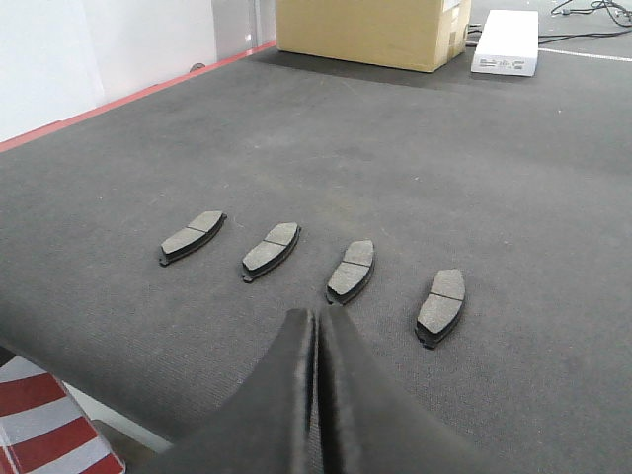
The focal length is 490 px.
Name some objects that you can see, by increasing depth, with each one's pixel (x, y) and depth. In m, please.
1. gray curved block: [439, 313], 0.468 m
2. gray curved block: [355, 272], 0.523 m
3. gray curved block: [279, 242], 0.572 m
4. gray curved block: [197, 234], 0.589 m
5. cardboard box: [409, 35], 1.154 m
6. white box: [508, 44], 1.198 m

